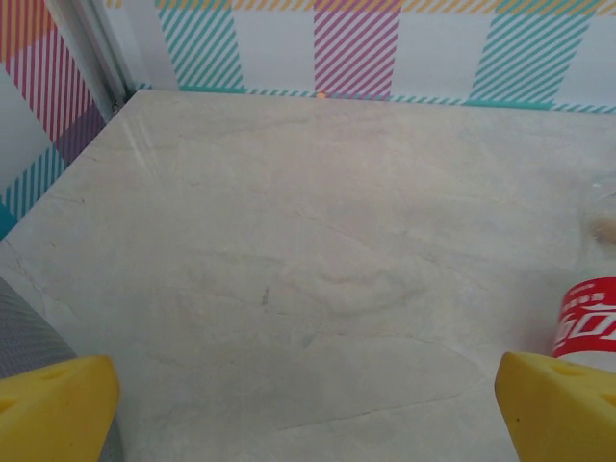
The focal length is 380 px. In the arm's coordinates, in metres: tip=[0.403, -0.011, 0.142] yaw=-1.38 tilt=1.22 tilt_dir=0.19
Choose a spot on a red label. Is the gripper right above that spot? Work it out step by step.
Red label: pixel (589, 318)
Going straight down, the gripper lands: below the image
Gap right in the image ≈ 0.138 m
Gap up in the image ≈ 0.056 m
Image right, in the arm's axes = (cos(yaw), sin(yaw)) = (cos(-1.38), sin(-1.38)) = (0.190, -0.982)
Image up, in the arm's axes = (-sin(yaw), cos(yaw)) = (0.982, 0.190)
Move = gap right × image right + gap up × image up = 0.138 × (0.190, -0.982) + 0.056 × (0.982, 0.190) = (0.081, -0.125) m
Target = tip + move = (0.403, -0.011) + (0.081, -0.125) = (0.484, -0.136) m
Length of the move = √(0.081² + (-0.125)²) = 0.149 m
Lined up (within 0.02 m)? 0.149 ≥ 0.02, so no
